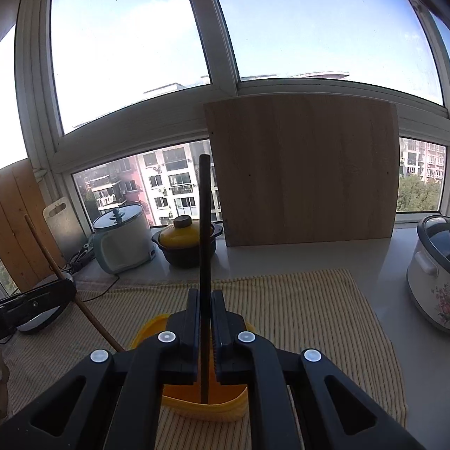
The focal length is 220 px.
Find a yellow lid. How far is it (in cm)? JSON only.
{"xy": [180, 235], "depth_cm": 56.6}
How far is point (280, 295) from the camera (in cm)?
42.8
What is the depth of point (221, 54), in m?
0.42
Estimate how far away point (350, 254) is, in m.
0.49
